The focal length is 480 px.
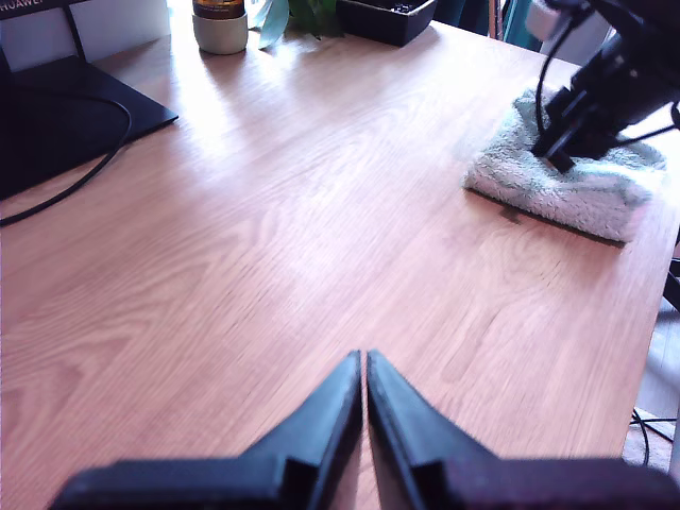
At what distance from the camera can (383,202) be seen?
404mm

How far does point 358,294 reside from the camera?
328 mm

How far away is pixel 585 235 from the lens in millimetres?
394

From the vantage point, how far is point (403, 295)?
33.1 centimetres

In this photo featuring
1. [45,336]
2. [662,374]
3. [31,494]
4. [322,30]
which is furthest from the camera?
[662,374]

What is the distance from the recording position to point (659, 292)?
35.3 centimetres

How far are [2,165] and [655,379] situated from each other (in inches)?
51.51

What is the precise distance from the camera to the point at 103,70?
1.732 ft

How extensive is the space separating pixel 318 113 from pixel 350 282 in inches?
9.36

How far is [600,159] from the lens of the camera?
15.68 inches

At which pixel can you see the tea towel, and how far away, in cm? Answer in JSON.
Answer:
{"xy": [558, 181], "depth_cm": 38.4}

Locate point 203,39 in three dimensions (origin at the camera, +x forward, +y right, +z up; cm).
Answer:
(56.3, -16.8, 25.7)

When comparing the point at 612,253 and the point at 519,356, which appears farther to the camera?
the point at 612,253

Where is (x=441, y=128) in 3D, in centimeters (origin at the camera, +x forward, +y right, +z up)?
(49.9, 9.8, 13.8)

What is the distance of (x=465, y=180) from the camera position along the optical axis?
0.43 meters

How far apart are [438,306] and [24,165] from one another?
344 mm

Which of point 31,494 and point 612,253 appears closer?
point 31,494

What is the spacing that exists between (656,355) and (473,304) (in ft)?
3.65

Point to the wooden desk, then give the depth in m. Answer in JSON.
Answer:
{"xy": [319, 213], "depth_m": 0.387}
